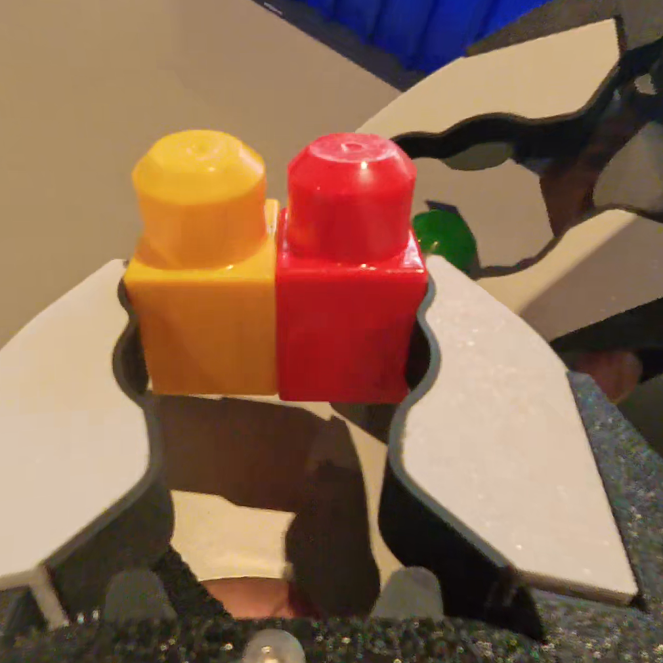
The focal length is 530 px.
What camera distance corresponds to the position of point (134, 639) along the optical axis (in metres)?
0.050

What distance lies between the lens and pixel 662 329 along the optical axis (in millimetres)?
139

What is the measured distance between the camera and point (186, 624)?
0.171 feet

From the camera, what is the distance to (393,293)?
11.2 centimetres

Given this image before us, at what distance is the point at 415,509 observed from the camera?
71mm

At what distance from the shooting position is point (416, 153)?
0.582 feet

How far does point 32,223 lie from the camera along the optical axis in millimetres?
201

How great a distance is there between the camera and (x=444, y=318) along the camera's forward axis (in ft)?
0.342

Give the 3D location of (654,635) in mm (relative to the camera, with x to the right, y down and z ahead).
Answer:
(33, 31, 60)

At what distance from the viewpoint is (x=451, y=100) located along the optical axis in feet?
0.543
